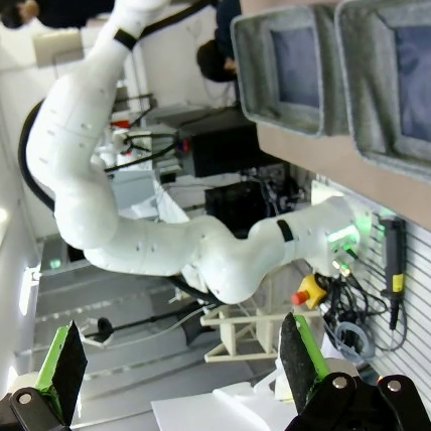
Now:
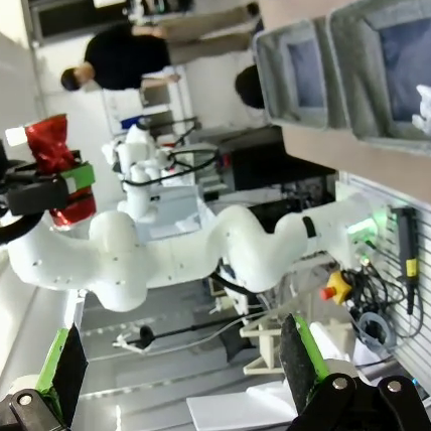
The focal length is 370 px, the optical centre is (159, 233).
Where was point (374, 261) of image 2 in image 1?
[354, 270]
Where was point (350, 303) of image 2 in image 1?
[324, 308]
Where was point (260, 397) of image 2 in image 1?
[228, 402]
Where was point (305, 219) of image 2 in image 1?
[280, 222]
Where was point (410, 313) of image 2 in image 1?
[393, 328]
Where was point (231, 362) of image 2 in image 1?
[190, 345]
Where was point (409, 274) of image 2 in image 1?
[395, 289]
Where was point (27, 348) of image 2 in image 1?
out of view
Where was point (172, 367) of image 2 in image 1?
[131, 351]
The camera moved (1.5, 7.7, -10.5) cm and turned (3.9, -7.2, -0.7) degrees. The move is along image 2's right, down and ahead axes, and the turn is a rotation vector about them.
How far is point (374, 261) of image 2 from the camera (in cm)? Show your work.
In image 1: (354, 270)
Lens distortion: too large to triangulate
Depth by eye ≈ 84.3 cm
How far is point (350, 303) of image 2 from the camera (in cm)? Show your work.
In image 1: (324, 308)
Lens distortion: too large to triangulate
Depth by eye ≈ 102.2 cm
